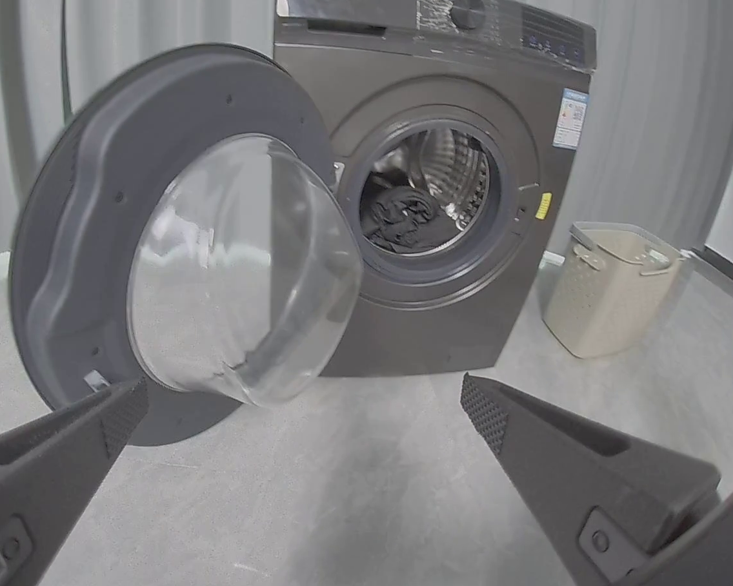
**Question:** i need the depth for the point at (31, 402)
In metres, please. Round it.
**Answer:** 0.54 m

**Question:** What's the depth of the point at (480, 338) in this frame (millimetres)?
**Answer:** 833 mm

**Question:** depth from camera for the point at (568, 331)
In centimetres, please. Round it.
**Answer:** 102 cm

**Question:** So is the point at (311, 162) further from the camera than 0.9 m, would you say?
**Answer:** no

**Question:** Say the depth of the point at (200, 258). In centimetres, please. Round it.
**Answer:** 24 cm

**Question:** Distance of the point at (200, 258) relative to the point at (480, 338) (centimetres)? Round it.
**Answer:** 73 cm

